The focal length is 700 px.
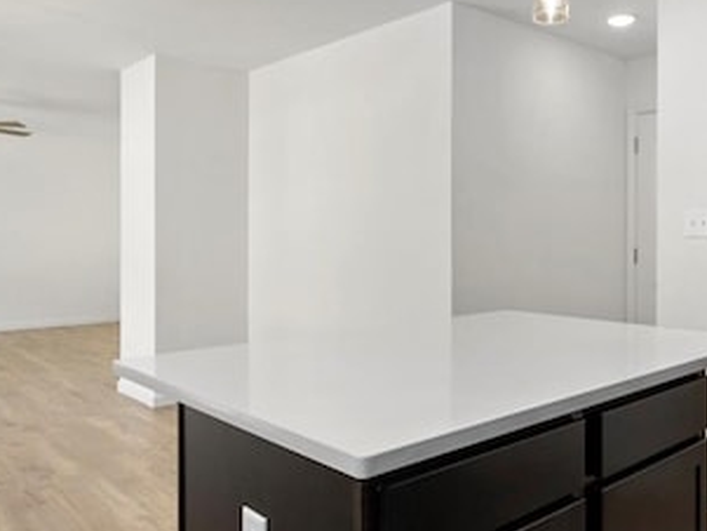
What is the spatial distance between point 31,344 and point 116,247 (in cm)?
206

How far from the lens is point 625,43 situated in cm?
433

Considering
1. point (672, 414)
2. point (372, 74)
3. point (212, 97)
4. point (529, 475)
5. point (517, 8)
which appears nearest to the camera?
point (529, 475)

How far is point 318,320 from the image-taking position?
497cm

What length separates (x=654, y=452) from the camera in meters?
1.54

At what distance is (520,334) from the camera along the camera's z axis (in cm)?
207

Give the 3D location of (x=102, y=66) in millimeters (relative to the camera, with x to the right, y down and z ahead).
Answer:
(-1916, -1561, 5805)

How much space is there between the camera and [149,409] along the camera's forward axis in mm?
5247

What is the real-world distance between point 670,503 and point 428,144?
2640mm

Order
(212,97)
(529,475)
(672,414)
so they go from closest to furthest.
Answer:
1. (529,475)
2. (672,414)
3. (212,97)

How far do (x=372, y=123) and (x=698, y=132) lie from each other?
6.63 feet

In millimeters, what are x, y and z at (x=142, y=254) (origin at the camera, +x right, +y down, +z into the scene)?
(-1557, -90, 5639)

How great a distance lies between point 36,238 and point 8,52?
4505 millimetres

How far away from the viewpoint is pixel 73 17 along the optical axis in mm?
4393

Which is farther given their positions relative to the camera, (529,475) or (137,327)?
(137,327)

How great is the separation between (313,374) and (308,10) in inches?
119

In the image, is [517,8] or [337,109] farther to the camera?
[337,109]

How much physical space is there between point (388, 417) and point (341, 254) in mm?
3550

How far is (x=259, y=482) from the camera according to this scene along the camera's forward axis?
1.32 metres

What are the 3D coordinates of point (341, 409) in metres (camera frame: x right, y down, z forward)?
(-0.01, 0.25, 1.24)

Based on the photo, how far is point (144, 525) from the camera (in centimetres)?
322

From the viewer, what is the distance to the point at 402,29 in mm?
4105

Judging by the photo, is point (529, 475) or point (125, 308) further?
point (125, 308)
